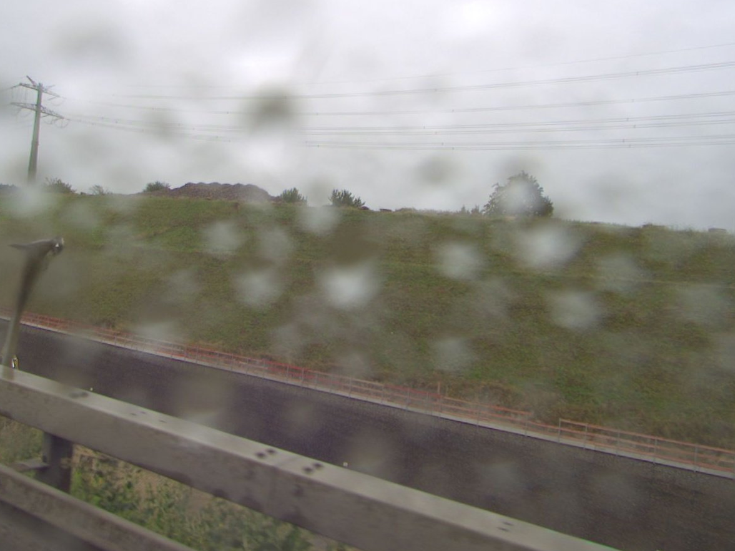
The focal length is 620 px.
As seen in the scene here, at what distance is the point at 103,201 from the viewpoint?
3177mm

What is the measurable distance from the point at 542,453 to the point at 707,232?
3224 centimetres

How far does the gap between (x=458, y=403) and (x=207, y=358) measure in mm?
23756

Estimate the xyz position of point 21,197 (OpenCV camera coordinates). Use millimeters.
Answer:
(-1759, -384, 2941)

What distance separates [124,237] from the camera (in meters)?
3.20

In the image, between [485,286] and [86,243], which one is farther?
[485,286]

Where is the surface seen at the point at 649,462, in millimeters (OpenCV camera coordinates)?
(15582, 10098, 36814)

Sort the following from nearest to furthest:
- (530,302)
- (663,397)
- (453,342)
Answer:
(663,397)
(453,342)
(530,302)

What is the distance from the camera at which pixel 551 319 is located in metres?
50.6

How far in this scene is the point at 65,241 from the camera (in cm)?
317

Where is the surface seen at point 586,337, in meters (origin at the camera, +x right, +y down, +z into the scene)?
(15.91, 4.44, 48.14)

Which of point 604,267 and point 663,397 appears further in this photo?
point 604,267

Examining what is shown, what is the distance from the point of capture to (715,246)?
191ft

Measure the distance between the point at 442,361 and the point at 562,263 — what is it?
1889cm

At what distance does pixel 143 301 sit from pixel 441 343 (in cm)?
4791

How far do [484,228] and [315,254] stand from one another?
18.9 metres

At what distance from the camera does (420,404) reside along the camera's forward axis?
4279 centimetres

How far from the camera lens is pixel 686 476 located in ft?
118

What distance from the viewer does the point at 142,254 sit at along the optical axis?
3.24 metres

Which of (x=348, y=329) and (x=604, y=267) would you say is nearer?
(x=348, y=329)

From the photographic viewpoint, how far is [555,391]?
4369 centimetres

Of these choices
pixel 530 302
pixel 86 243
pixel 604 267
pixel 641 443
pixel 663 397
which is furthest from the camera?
pixel 604 267

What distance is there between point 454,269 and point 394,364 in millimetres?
13869
